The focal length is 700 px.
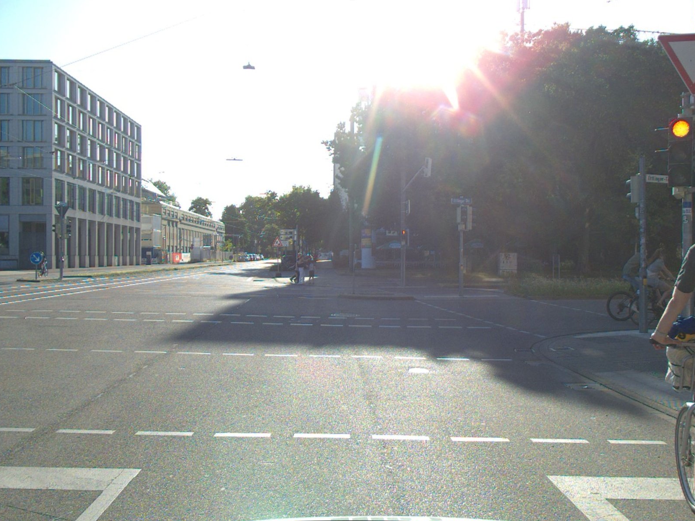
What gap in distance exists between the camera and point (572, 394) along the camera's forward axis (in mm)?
8519

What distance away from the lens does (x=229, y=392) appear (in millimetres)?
8139

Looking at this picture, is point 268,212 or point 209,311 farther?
point 268,212

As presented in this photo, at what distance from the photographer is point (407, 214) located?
1646 inches

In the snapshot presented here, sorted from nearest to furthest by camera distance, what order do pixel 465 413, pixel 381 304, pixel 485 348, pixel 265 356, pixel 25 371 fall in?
pixel 465 413, pixel 25 371, pixel 265 356, pixel 485 348, pixel 381 304

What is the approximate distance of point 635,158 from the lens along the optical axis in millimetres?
40801

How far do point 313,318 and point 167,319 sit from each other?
3.63 metres

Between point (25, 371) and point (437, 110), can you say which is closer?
point (25, 371)

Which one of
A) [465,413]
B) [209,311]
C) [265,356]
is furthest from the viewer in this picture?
[209,311]

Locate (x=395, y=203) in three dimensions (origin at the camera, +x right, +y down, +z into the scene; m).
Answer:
(3.20, -3.67, 47.08)

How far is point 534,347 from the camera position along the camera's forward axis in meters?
12.9

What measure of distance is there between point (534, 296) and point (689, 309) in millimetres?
20688

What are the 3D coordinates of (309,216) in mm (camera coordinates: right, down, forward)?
(-4060, -4552, 75858)

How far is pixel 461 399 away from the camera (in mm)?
8051

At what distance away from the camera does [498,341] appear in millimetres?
13680

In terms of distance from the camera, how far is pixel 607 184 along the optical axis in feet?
143

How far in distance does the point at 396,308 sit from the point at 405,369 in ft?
36.3

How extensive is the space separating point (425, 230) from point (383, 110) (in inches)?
362

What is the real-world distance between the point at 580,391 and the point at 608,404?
816 mm

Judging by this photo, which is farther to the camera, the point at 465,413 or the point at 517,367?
the point at 517,367

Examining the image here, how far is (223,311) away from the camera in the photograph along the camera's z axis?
19.1 m

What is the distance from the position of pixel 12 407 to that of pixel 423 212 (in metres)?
38.8

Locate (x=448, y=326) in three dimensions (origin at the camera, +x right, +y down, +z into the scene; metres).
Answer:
(2.34, 1.47, 16.31)
